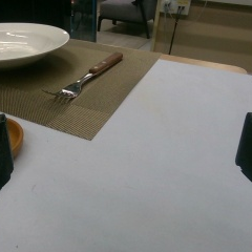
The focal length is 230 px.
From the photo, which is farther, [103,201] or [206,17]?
[206,17]

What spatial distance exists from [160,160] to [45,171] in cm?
9.6

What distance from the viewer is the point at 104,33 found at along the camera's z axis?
330.6 cm

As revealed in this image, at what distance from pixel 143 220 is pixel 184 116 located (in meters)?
0.147

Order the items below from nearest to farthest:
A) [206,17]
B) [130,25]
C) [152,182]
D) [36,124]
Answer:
1. [152,182]
2. [36,124]
3. [206,17]
4. [130,25]

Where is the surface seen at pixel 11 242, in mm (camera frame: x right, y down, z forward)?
(-68, 69, 130)

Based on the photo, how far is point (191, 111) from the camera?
0.902ft

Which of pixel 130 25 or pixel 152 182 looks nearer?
pixel 152 182

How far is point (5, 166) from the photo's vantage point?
0.077 metres

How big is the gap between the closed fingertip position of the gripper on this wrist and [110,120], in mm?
134

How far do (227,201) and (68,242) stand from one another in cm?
11.4

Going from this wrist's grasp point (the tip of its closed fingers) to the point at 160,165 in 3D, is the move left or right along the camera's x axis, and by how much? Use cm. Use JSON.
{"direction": "right", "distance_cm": 2.9}

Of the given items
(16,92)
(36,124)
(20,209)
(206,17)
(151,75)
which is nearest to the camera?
(20,209)

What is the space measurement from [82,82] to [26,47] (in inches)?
6.62

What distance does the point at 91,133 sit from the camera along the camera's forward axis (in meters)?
0.222

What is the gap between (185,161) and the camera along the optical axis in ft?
0.664

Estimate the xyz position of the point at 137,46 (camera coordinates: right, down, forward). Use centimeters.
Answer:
(13.0, -97.6, 282.5)

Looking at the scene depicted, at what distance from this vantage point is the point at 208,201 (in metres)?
0.169

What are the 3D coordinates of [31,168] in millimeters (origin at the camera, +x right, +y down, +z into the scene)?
(-77, 34, 179)

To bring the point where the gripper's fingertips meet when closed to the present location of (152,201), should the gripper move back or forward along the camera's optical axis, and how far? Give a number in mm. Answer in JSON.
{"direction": "forward", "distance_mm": 52}

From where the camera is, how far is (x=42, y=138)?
0.210m

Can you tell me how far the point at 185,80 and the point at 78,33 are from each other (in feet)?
5.414

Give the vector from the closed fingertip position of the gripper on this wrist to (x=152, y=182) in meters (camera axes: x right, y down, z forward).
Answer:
(0.021, 0.037, 0.067)

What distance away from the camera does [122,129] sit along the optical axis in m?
0.234

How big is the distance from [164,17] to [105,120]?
1356mm

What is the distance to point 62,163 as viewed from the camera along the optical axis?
0.615 feet

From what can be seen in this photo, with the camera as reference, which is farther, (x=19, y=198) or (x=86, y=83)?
(x=86, y=83)
